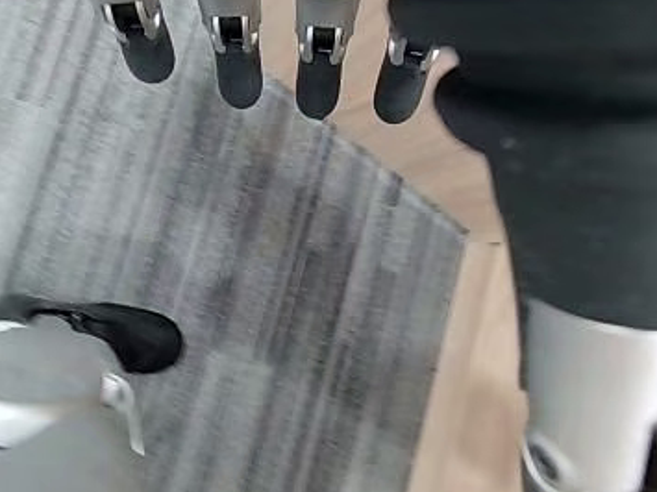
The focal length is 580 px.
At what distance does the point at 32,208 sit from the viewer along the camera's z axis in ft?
1.814

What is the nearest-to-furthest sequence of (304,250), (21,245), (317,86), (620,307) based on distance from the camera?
(620,307)
(317,86)
(21,245)
(304,250)

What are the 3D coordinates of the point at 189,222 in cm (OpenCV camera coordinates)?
(-14.9, -2.5, 60.8)

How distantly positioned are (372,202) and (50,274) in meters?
0.363

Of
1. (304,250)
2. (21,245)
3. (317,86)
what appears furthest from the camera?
(304,250)

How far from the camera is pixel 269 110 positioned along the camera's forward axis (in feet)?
2.117

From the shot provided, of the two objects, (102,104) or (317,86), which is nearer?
(317,86)

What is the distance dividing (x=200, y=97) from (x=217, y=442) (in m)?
0.374

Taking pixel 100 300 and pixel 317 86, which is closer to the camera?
pixel 317 86

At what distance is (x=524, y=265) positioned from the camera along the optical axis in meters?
0.072

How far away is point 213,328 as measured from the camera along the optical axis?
613 mm

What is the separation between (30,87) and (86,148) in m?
0.080

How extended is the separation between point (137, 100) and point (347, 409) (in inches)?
16.25

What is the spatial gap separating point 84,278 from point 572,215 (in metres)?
0.575

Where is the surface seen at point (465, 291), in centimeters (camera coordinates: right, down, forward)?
(16.0, 5.3, 69.7)

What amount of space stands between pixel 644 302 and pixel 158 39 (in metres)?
0.148

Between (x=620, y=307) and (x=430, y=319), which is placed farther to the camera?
(x=430, y=319)

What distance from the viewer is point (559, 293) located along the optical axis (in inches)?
2.72

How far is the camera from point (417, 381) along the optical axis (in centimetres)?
70.0

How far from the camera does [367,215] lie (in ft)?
2.244

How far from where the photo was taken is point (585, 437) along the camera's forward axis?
77mm

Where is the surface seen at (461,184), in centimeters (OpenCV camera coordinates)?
(13.4, -6.3, 60.1)

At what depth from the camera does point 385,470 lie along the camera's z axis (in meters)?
0.680
